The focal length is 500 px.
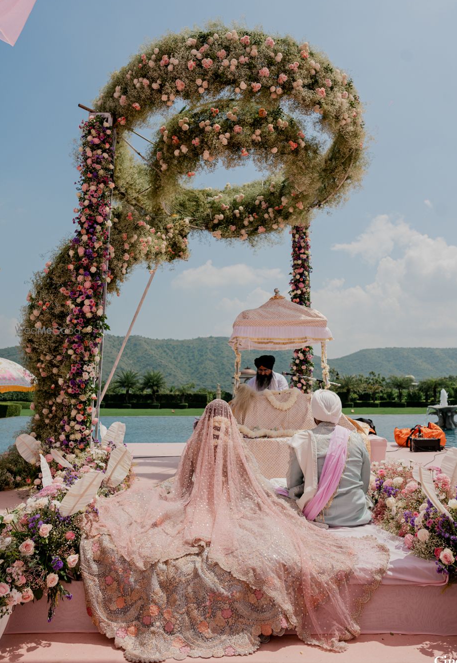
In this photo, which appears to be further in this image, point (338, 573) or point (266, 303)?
point (266, 303)

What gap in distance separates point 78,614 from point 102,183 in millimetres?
5066

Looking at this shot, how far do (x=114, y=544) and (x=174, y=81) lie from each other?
5.45m

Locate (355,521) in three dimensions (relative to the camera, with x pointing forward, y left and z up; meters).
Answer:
(3.89, -0.98, -1.47)

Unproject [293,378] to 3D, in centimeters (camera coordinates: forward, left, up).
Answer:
(956, -123, -90)

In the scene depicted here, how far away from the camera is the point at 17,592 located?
9.06 ft

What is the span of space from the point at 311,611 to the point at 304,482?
1.00 m

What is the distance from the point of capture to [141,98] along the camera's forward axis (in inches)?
252

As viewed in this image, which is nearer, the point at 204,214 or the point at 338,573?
the point at 338,573

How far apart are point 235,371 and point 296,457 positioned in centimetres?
500

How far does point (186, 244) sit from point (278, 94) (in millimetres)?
2732

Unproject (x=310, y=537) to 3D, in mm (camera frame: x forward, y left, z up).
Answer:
(3358, -547, -1374)

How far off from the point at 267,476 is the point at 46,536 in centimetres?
378

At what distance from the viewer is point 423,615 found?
314 cm

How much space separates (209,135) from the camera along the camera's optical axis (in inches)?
252

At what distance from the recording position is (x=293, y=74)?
6.16 m

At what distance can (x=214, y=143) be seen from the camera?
6.42 m

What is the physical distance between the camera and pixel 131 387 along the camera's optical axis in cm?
3763

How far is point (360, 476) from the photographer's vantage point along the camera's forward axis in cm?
395

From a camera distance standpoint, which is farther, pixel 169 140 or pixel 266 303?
pixel 266 303

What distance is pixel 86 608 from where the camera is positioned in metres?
3.11

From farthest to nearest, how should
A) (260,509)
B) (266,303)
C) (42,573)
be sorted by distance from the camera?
(266,303), (260,509), (42,573)

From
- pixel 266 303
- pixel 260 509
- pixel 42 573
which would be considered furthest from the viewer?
pixel 266 303
